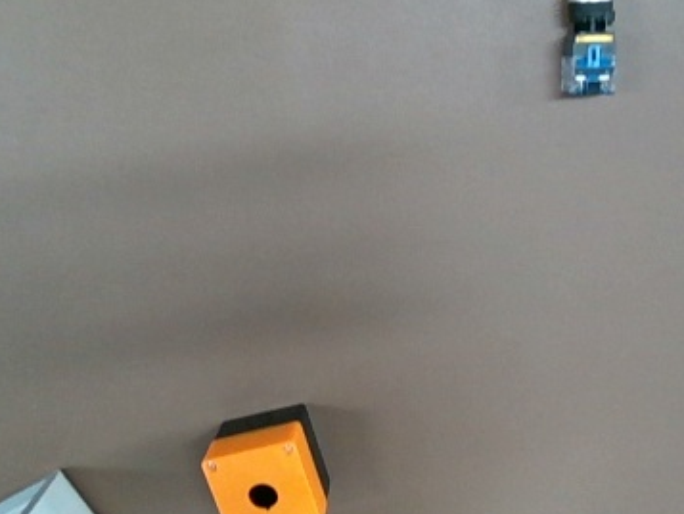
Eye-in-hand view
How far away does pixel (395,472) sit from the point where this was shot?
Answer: Approximately 23.9 in
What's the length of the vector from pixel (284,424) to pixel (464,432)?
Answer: Approximately 5.7 in
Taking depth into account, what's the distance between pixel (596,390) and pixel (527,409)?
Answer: Approximately 2.3 in
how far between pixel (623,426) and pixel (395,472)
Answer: Approximately 7.6 in
